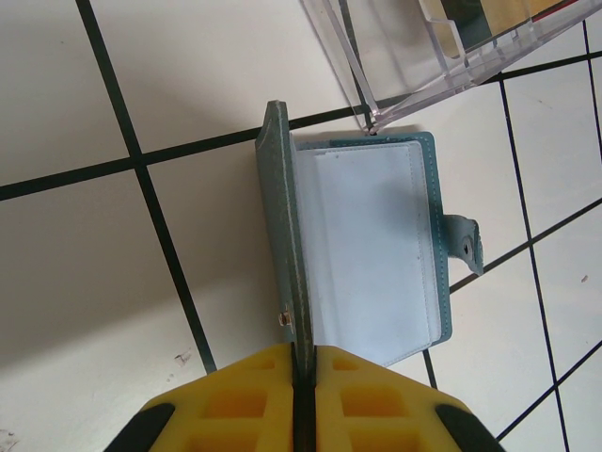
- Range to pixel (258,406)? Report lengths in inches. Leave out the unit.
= 2.9
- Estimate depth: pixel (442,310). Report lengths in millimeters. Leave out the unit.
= 183
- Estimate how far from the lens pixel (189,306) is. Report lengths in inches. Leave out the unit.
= 5.2
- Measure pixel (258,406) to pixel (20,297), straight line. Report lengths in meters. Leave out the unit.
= 0.085
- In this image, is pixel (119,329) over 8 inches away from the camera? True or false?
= False
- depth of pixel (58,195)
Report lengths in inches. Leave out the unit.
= 4.5
